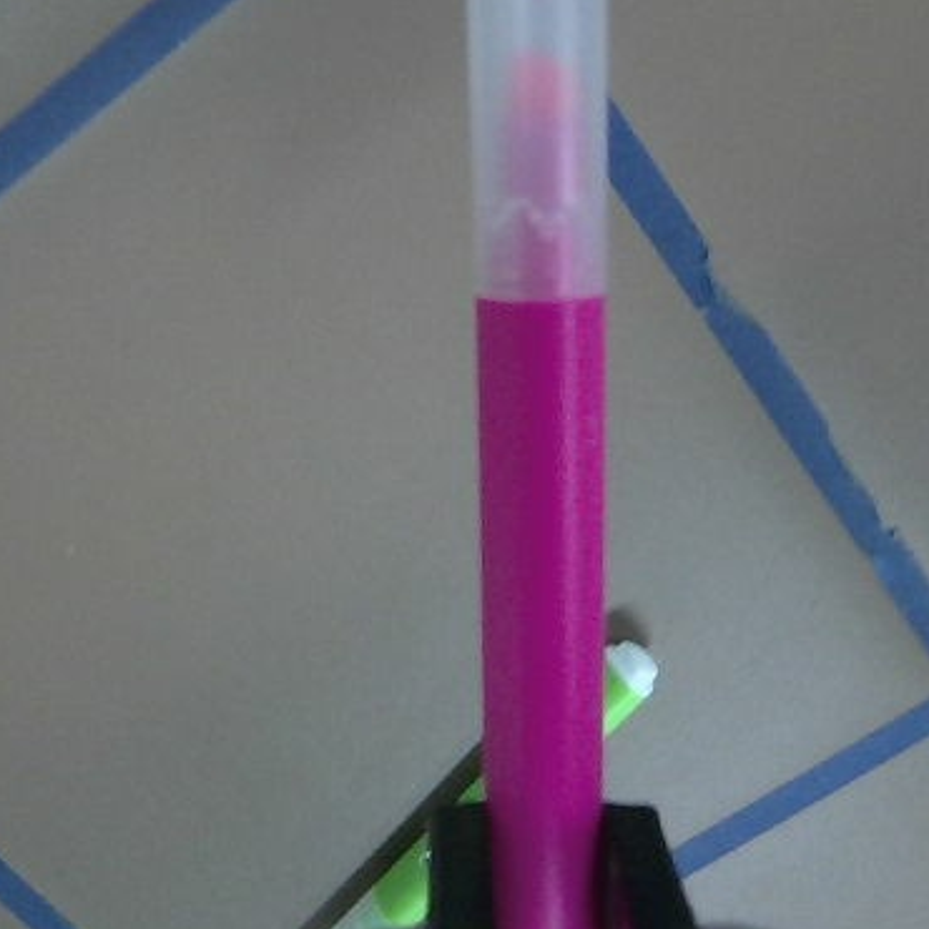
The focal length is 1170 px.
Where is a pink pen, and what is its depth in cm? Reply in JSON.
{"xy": [538, 64], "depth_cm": 13.3}
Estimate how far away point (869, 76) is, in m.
0.243
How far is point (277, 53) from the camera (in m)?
0.242
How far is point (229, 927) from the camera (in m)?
0.319
